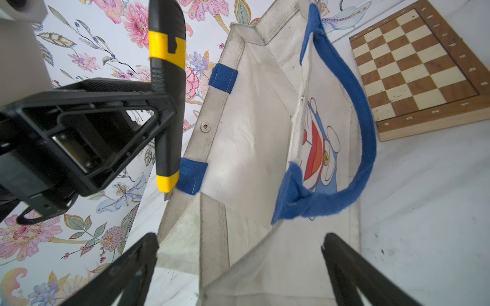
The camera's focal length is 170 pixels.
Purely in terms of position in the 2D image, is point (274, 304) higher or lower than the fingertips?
Point (274, 304) is lower in the 2D image.
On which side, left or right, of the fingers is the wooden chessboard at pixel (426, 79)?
Right, judging by the image.
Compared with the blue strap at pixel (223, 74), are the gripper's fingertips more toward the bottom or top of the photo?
The gripper's fingertips are nearer the bottom of the photo than the blue strap at pixel (223, 74).
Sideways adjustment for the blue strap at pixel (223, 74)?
About 2.6 centimetres left, I think.
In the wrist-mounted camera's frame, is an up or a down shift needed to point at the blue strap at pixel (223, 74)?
That's a move up.
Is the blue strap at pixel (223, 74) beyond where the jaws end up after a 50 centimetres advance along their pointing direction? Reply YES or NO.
NO
